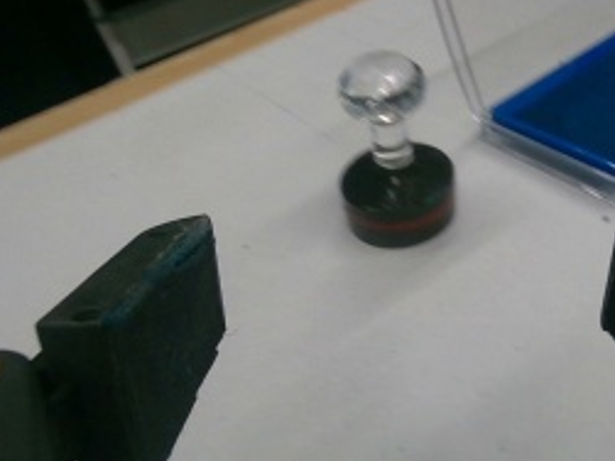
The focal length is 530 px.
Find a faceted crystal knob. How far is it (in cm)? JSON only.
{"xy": [381, 84], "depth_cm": 19.9}
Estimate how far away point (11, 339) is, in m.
0.221
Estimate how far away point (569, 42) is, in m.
0.304
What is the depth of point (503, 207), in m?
0.237
